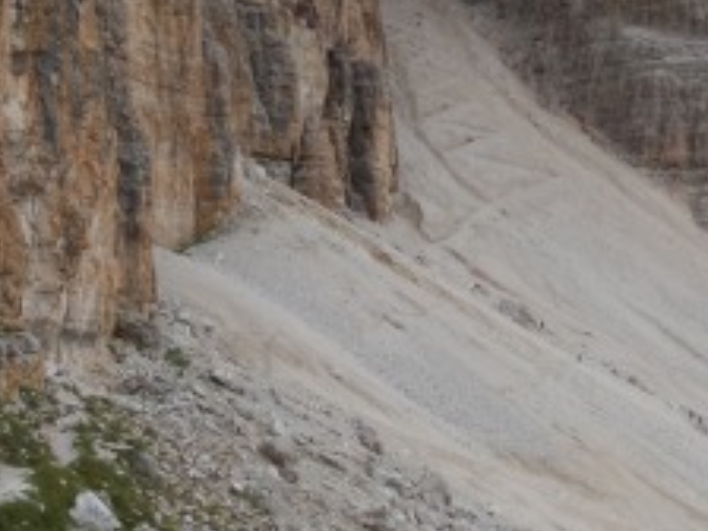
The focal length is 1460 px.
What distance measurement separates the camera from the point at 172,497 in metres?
16.8

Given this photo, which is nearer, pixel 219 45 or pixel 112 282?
pixel 112 282

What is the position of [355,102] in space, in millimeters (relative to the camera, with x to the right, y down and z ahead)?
(121, -6310, 57648)

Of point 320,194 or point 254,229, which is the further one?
point 320,194

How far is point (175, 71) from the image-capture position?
133 feet

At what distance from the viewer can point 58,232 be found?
876 inches

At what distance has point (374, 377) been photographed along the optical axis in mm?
33611

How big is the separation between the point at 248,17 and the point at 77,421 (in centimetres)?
3627

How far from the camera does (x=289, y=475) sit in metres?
19.7

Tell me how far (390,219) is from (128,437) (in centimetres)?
3933

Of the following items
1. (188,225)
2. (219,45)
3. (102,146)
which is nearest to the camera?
(102,146)

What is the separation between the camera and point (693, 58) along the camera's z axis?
7726 centimetres

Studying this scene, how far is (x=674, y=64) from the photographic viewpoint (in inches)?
3034

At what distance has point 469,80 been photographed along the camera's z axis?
8021cm

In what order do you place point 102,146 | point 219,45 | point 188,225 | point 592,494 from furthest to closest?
point 219,45 → point 188,225 → point 592,494 → point 102,146

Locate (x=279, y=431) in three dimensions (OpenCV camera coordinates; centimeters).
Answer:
(-108, 245, 2182)

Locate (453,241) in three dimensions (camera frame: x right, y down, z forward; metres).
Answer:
(4.05, -0.96, 59.44)

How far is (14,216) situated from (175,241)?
1923 cm

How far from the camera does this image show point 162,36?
3981 cm

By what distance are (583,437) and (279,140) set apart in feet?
69.4

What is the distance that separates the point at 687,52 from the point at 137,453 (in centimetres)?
6483

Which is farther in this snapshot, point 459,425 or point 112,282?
point 459,425

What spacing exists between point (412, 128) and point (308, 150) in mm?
21730
